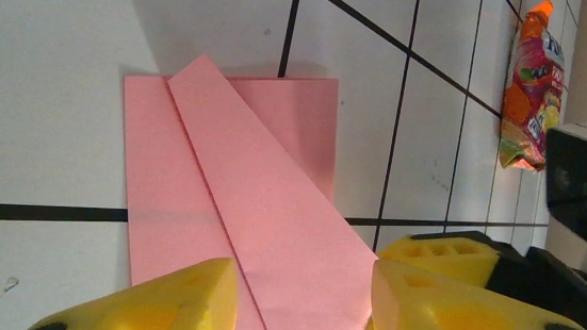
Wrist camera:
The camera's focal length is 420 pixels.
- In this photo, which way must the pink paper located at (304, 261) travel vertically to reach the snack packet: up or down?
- up
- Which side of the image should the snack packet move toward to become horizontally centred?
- left
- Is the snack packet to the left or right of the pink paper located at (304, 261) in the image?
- right
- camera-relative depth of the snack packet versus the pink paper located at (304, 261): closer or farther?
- farther
